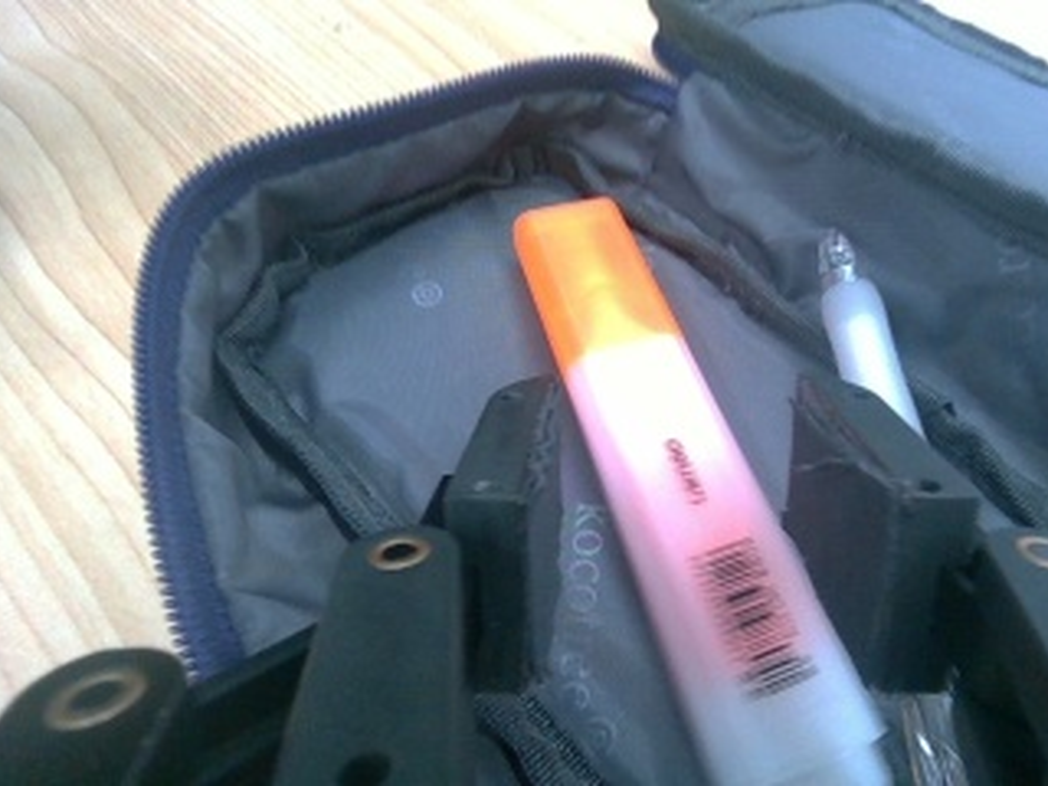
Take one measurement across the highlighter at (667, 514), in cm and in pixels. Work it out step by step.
Real size ≈ 2.4 cm
Opposite edges: (620, 535), (751, 477)
Size in pixels = √((751 - 620)² + (535 - 477)²) = 143 px
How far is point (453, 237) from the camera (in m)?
0.164
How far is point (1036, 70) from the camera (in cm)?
19.1
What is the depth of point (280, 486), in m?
0.121
